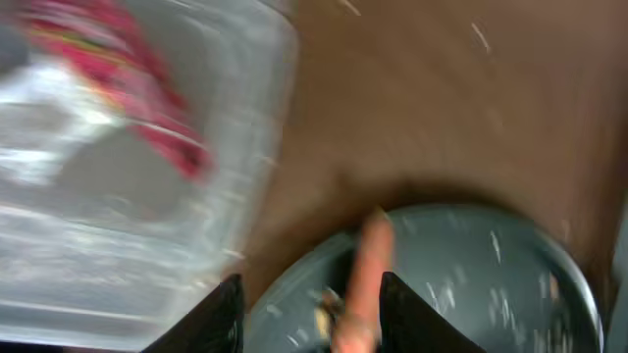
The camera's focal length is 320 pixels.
Question: Seen from the camera, does reaching the orange carrot from its left put the hand between the red wrapper and the orange carrot?
Answer: yes

Question: Assuming the lens faces south, is the orange carrot east or west of the red wrapper?
Answer: west

Question: Suppose the image is rotated 180 degrees. Which of the red wrapper or the orange carrot would end up nearer the top edge?
Answer: the orange carrot

Question: After mirroring the image top-to-bottom, which would appear higher, the red wrapper or the orange carrot?
Answer: the orange carrot

